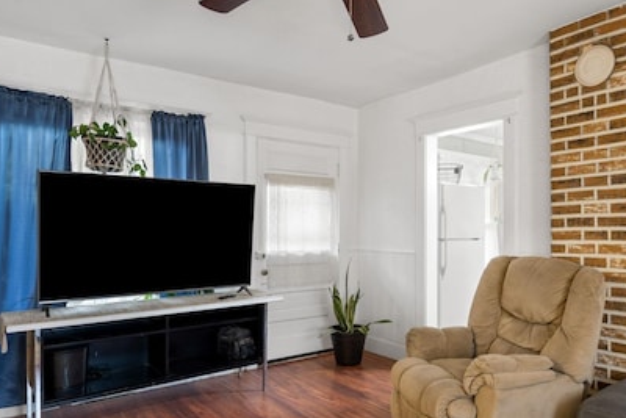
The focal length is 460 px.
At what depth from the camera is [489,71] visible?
3496 millimetres

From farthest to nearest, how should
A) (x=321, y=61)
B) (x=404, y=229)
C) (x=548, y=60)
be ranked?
(x=404, y=229), (x=321, y=61), (x=548, y=60)

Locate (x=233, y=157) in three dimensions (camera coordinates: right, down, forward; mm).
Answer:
(-671, -456, 4244)

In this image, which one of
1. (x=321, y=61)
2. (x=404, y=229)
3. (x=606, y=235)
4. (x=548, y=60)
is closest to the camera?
(x=606, y=235)

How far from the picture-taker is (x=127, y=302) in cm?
351

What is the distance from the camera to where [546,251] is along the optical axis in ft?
9.86

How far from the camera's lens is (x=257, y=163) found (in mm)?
4341

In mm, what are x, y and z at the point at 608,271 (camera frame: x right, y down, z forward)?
(1768, 374, 2514)

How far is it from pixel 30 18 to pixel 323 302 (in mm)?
3172

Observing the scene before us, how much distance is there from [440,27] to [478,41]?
372 millimetres

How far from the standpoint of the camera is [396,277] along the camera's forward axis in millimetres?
4371

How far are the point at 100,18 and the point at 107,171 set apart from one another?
96cm

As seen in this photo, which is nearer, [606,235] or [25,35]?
[606,235]

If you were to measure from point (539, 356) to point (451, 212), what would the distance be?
2.05 metres

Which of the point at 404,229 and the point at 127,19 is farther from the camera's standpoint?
the point at 404,229

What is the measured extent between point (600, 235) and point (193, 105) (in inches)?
129

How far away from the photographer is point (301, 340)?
4.51 m

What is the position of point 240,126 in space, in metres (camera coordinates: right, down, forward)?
(-0.62, -0.74, 4.29)

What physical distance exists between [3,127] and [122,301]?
1393 mm

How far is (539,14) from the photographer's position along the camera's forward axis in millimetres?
2654

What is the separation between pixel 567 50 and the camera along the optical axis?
2774mm

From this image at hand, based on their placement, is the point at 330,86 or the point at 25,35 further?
the point at 330,86

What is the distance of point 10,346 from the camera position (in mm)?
3322
